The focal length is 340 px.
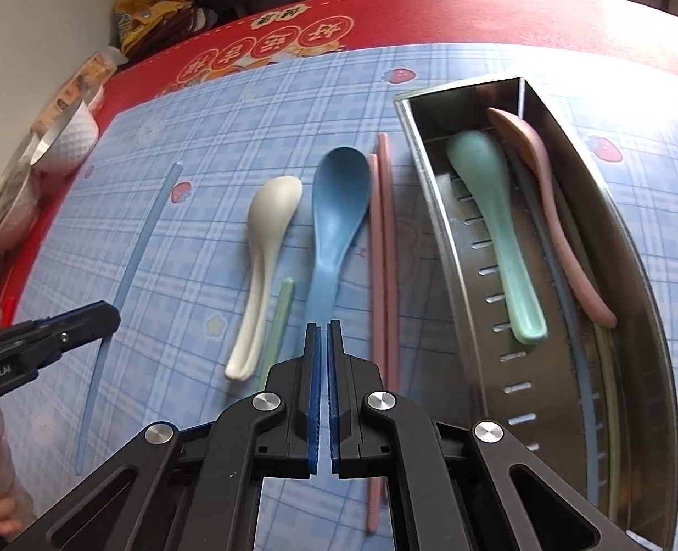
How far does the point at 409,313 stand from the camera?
17.7cm

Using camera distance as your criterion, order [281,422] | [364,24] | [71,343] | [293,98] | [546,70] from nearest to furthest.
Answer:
[281,422] < [71,343] < [546,70] < [293,98] < [364,24]

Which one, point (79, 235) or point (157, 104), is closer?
point (79, 235)

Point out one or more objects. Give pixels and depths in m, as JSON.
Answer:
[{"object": "short chopstick", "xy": [280, 323], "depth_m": 0.195}, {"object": "bowl", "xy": [71, 137], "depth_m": 0.377}, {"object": "tray", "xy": [458, 90], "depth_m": 0.179}, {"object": "inner spoon", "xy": [497, 229], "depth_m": 0.171}, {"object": "lone chopstick", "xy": [130, 272], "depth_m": 0.263}, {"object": "mat", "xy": [217, 120], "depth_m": 0.315}]

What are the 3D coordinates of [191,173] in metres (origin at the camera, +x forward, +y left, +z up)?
(0.290, 0.140, 0.096)

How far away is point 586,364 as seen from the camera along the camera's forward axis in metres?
0.130

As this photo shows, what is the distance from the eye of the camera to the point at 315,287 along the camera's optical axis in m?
0.193

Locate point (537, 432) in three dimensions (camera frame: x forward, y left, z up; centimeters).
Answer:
(13.1, -9.6, -7.7)

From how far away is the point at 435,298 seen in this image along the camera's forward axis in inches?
6.92

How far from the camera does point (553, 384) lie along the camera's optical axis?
0.137 metres

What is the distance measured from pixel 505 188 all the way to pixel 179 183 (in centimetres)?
27.5

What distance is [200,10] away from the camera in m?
0.691

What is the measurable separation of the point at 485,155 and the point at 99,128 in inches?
24.92

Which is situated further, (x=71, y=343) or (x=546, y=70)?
(x=546, y=70)

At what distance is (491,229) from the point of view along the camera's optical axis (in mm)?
174

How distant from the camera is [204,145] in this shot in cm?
30.2

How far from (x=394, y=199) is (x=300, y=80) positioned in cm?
18.6

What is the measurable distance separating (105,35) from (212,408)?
1139 millimetres
